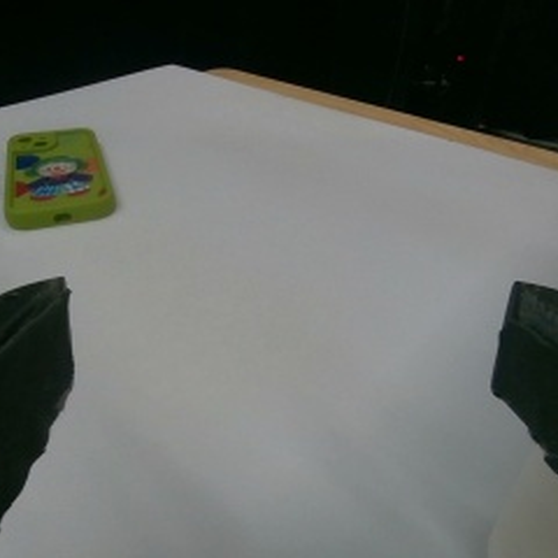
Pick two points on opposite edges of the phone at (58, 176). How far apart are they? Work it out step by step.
Actual size: about 7.4 cm
Edges: (6, 183), (105, 171)
Apparent size = sqrt((105 - 6)^2 + (183 - 171)^2) = 100 px
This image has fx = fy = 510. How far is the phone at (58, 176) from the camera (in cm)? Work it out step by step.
Distance = focal length * actual size / apparent size = 510 * 7.4 / 100 = 37.7 cm
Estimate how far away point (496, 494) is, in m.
0.189
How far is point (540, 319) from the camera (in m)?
0.078
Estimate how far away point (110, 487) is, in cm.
19.6
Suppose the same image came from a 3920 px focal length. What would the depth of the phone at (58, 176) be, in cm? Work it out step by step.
Distance = focal length * actual size / apparent size = 3920 * 7.4 / 100 = 290.1 cm
